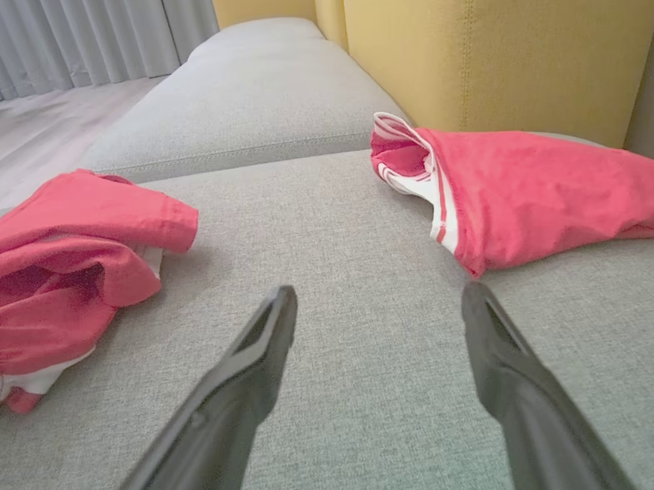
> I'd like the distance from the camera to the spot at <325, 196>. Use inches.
approximately 13.6 in
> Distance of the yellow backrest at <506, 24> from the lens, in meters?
approximately 0.516 m
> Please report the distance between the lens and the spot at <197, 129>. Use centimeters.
approximately 68.5 cm
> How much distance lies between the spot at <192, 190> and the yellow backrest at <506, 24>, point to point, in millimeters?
approximately 441 mm
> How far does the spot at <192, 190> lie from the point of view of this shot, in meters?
approximately 0.402 m
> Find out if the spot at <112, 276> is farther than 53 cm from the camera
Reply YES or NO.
NO
